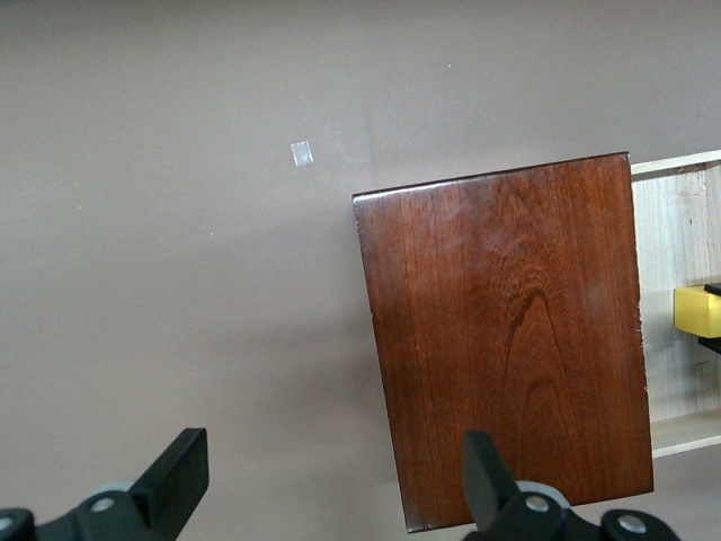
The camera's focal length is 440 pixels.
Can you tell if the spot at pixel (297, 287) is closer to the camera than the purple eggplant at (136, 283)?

No purple eggplant in view, so I can't say.

distance from camera to the spot at pixel (498, 326)? Answer in cm.

Close to 41.2 cm.

how far the box at (507, 338) from the spot at pixel (319, 224)
Answer in cm.

I'd say 30.3 cm.

Give a pixel on any block, and its distance along the optical axis in cm.

(699, 311), 48.2 cm

Along the viewing direction, how far away is the spot at pixel (341, 187)? Answer in cm.

59.8 cm.

